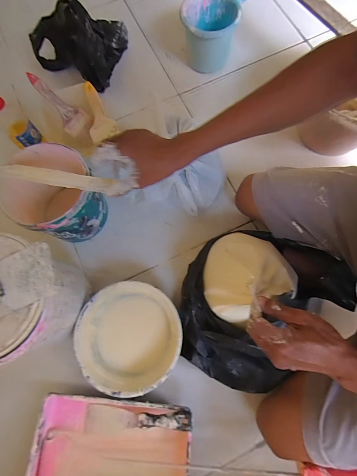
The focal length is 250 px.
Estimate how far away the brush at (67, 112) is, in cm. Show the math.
Edges: (26, 72), (88, 134)
True span across the view: about 20.7 cm
Apparent span = sqrt((88 - 26)^2 + (134 - 72)^2) = 88 px
Distance = focal length * true span / apparent span = 250 * 20.7 / 88 = 58.8 cm
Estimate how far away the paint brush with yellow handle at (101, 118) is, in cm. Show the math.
Edges: (85, 82), (116, 134)
True span across the view: about 13.7 cm
Apparent span = sqrt((116 - 85)^2 + (134 - 82)^2) = 61 px
Distance = focal length * true span / apparent span = 250 * 13.7 / 61 = 56.1 cm
